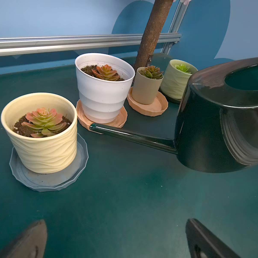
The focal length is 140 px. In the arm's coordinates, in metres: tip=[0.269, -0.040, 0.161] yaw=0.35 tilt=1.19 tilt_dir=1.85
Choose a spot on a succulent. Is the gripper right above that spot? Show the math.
Succulent: pixel (43, 122)
Where the gripper would land: (97, 248)
Gap right in the picture ≈ -0.106 m
Gap up in the picture ≈ 0.145 m
Picture right, in the arm's axes = (cos(yaw), sin(yaw)) = (cos(0.35), sin(0.35)) = (0.939, 0.343)
Picture up, in the arm's axes = (-sin(yaw), cos(yaw)) = (-0.343, 0.939)
Move = gap right × picture right + gap up × picture up = -0.106 × (0.939, 0.343) + 0.145 × (-0.343, 0.939) = (-0.149, 0.100) m
Target = tip + move = (0.269, -0.040) + (-0.149, 0.100) = (0.120, 0.060) m
Length of the move = √((-0.149)² + 0.100²) = 0.179 m
Lined up (within 0.02 m)? 0.179 ≥ 0.02, so no
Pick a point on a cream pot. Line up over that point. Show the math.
Cream pot: pixel (44, 147)
Where the gripper would land: (97, 248)
Gap right in the picture ≈ -0.091 m
Gap up in the picture ≈ 0.101 m
Picture right, in the arm's axes = (cos(yaw), sin(yaw)) = (cos(0.35), sin(0.35)) = (0.939, 0.343)
Picture up, in the arm's axes = (-sin(yaw), cos(yaw)) = (-0.343, 0.939)
Move = gap right × picture right + gap up × picture up = -0.091 × (0.939, 0.343) + 0.101 × (-0.343, 0.939) = (-0.120, 0.064) m
Target = tip + move = (0.269, -0.040) + (-0.120, 0.064) = (0.149, 0.024) m
Length of the move = √((-0.120)² + 0.064²) = 0.136 m
Lined up to begin with (within 0.02 m)? 0.136 ≥ 0.02, so no
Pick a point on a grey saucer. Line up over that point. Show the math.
Grey saucer: pixel (46, 183)
Where the gripper would land: (97, 248)
Gap right in the picture ≈ -0.096 m
Gap up in the picture ≈ 0.084 m
Picture right, in the arm's axes = (cos(yaw), sin(yaw)) = (cos(0.35), sin(0.35)) = (0.939, 0.343)
Picture up, in the arm's axes = (-sin(yaw), cos(yaw)) = (-0.343, 0.939)
Move = gap right × picture right + gap up × picture up = -0.096 × (0.939, 0.343) + 0.084 × (-0.343, 0.939) = (-0.119, 0.046) m
Target = tip + move = (0.269, -0.040) + (-0.119, 0.046) = (0.150, 0.006) m
Length of the move = √((-0.119)² + 0.046²) = 0.128 m
Lined up to begin with (within 0.02 m)? 0.128 ≥ 0.02, so no
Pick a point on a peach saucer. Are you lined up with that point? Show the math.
Peach saucer: pixel (85, 122)
Where the gripper would land: (97, 248)
Gap right in the picture ≈ -0.050 m
Gap up in the picture ≈ 0.233 m
Picture right, in the arm's axes = (cos(yaw), sin(yaw)) = (cos(0.35), sin(0.35)) = (0.939, 0.343)
Picture up, in the arm's axes = (-sin(yaw), cos(yaw)) = (-0.343, 0.939)
Move = gap right × picture right + gap up × picture up = -0.050 × (0.939, 0.343) + 0.233 × (-0.343, 0.939) = (-0.127, 0.202) m
Target = tip + move = (0.269, -0.040) + (-0.127, 0.202) = (0.142, 0.162) m
Length of the move = √((-0.127)² + 0.202²) = 0.239 m
Lined up (within 0.02 m)? 0.239 ≥ 0.02, so no
